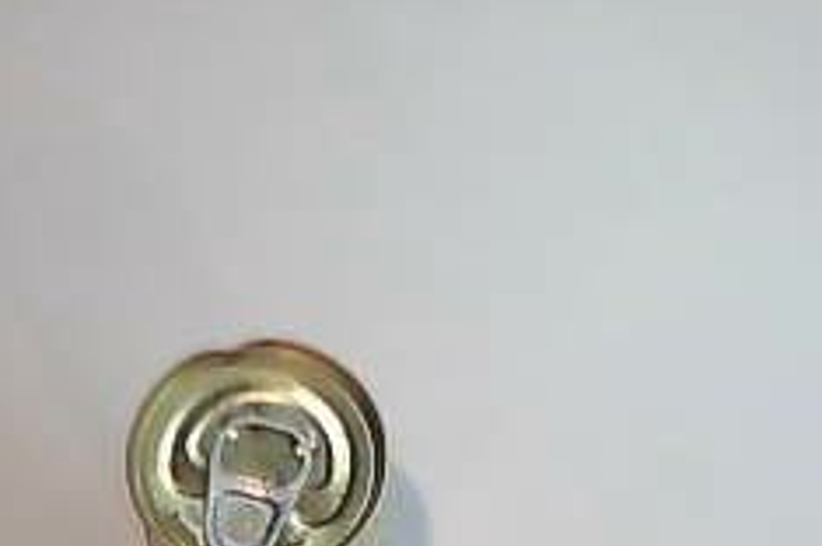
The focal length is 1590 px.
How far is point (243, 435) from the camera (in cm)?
33.5
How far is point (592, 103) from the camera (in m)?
0.474
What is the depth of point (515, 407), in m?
0.452
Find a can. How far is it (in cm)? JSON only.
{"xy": [260, 442], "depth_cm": 33.5}
